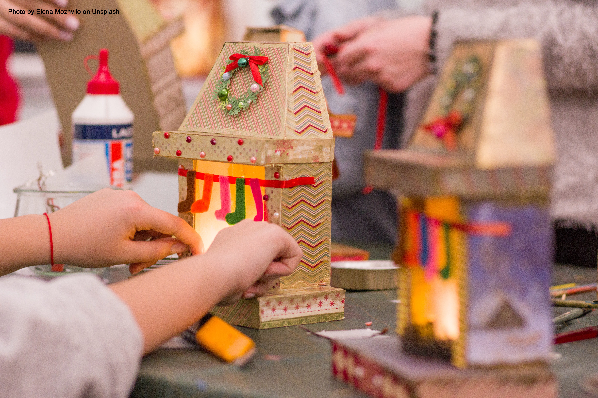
what is the distance from camera to the glue bottle at <104, 124> minus the distance to the decorated cardboard lantern house at <264, 171>
[A] 238 mm
[B] 513 mm
Answer:
[A]
How far does the miniature christmas wreath at <253, 89> sit from the glass jar at <49, 206>?
[A] 188 mm
[B] 438 mm
[C] 287 mm
[D] 668 mm
Answer:
[C]
Estimate depth: the white paper scrap at <351, 334>.
[A] 535 mm
[B] 372 mm
[C] 768 mm
Answer:
[C]
In terms of depth, which comes first from the camera: the miniature christmas wreath at <253, 89> or the glass jar at <49, 206>?
[A] the miniature christmas wreath
[B] the glass jar
Answer:
[A]
Depth-wise, which is further back, the point at <466, 89> or the point at <425, 52>?
[A] the point at <425, 52>
[B] the point at <466, 89>
Answer:
[A]
Distance of the decorated cardboard lantern house at <264, 171> relative to the point at <105, 247>?
[A] 163 mm
[B] 96 mm
[C] 276 mm
[D] 57 mm
Answer:
[A]
Pick the nearer of the point at <149, 102> and the point at <105, 247>.
[A] the point at <105, 247>
[B] the point at <149, 102>
Answer:
[A]
